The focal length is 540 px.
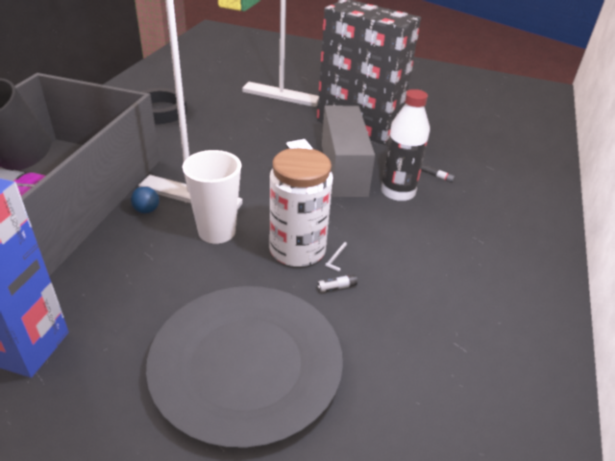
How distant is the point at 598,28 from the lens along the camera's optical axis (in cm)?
112.2

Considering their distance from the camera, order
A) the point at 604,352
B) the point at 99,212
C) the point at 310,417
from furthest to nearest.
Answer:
the point at 99,212 > the point at 604,352 > the point at 310,417

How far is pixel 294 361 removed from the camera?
60.1cm

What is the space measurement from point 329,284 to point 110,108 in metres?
0.467

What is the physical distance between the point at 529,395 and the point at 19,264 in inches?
21.31

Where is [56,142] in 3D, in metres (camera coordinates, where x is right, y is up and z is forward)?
(-0.431, 0.151, 0.928)

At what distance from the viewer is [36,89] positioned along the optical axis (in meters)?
0.865

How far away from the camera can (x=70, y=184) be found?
0.690 m

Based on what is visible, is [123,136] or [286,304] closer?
[286,304]

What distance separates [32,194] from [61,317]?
14.8 cm

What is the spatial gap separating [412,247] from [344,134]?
0.213 metres

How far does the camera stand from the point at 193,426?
0.525 metres

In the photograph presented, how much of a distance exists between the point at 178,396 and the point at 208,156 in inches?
12.69

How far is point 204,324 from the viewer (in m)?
0.630

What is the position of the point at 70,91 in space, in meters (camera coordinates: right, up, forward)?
(-0.378, 0.222, 0.864)

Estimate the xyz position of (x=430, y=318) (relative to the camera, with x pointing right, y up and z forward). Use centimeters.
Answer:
(15.2, -10.8, 66.6)

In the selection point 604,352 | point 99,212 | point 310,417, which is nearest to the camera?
point 310,417

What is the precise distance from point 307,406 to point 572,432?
274mm

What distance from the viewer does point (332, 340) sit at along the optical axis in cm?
61.4

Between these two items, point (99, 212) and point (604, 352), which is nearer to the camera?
point (604, 352)

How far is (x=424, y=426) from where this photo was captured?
0.552 meters

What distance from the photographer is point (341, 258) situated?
741mm

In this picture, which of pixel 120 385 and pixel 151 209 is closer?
pixel 120 385
